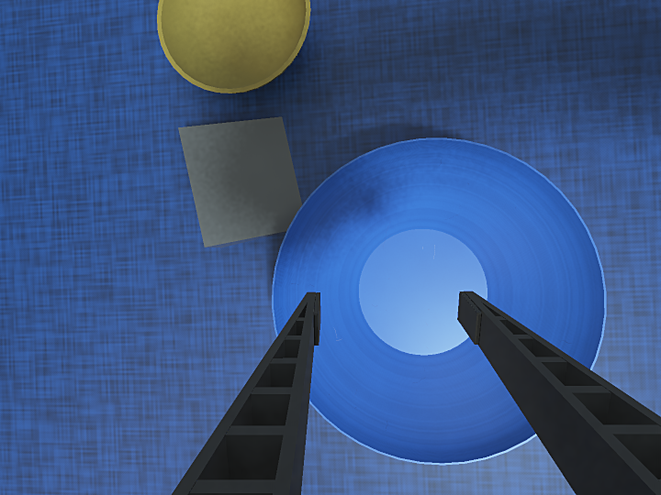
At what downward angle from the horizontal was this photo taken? ~83 degrees
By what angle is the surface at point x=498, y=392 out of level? ~45 degrees
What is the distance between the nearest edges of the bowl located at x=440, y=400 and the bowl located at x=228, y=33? ~8 cm
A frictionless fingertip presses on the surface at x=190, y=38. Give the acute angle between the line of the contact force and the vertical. ~41 degrees
